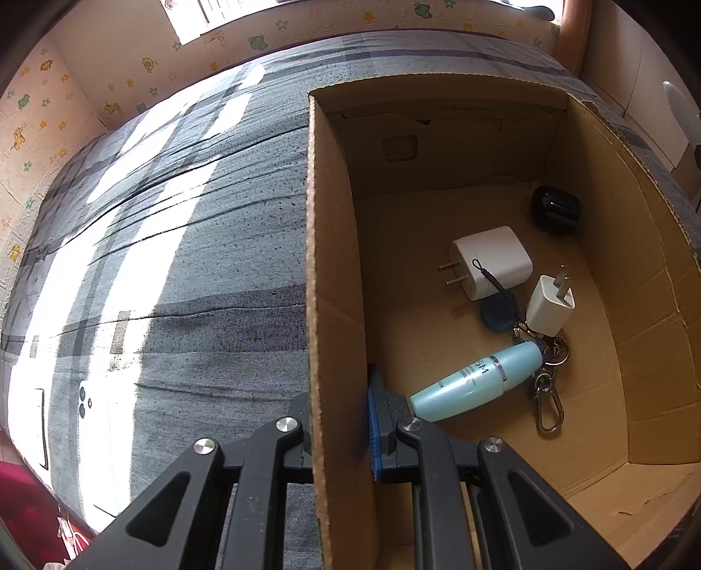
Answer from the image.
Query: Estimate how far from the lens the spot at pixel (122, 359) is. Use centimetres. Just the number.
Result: 21.2
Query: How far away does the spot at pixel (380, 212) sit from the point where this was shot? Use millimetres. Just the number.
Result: 224
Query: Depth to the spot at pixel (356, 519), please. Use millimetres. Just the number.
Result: 71
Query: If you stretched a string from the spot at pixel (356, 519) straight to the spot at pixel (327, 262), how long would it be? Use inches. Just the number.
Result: 3.6
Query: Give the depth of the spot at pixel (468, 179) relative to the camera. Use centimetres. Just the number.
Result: 21.3
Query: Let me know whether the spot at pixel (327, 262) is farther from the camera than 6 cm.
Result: Yes.
